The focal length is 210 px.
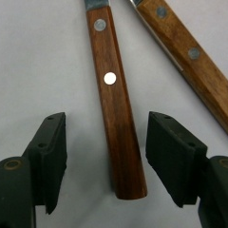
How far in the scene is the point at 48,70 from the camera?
0.354 ft

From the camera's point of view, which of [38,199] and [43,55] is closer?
[38,199]

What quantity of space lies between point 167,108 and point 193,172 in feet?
0.179

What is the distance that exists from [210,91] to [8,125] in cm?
10.7

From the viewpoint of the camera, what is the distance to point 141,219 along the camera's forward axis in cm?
11.4

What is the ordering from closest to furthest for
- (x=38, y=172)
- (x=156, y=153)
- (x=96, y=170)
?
(x=38, y=172) < (x=156, y=153) < (x=96, y=170)

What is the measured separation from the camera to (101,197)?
0.110m

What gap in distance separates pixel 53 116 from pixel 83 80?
28 mm

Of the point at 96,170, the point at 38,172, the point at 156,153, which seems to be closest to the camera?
the point at 38,172

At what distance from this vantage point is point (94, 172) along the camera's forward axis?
4.35 inches

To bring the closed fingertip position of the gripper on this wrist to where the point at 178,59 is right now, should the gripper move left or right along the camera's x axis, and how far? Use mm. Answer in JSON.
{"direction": "right", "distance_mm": 37}

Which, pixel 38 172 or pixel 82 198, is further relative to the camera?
pixel 82 198

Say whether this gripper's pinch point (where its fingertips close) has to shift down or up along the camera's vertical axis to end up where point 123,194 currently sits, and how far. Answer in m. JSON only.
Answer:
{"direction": "down", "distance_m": 0.033}

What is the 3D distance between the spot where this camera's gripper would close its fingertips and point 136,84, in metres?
0.029

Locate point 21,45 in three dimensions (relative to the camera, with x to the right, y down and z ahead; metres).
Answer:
(-0.050, -0.037, 0.106)

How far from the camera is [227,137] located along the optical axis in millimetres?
125

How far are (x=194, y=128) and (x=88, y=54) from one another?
0.237ft

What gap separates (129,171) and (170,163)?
31 mm

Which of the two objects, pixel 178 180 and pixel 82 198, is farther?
pixel 82 198

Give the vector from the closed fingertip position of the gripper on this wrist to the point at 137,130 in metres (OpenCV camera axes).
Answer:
(0.016, 0.001, 0.002)

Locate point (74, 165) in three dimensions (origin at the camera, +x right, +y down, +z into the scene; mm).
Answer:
(-21, 28, 109)

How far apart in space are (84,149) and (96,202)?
2.9cm

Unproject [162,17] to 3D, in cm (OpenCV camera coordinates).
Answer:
(2.4, -4.9, 10.8)

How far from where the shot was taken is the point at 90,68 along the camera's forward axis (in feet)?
0.368

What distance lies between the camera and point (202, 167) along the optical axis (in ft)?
0.230

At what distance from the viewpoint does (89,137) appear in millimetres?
111

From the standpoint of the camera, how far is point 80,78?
11.1 cm
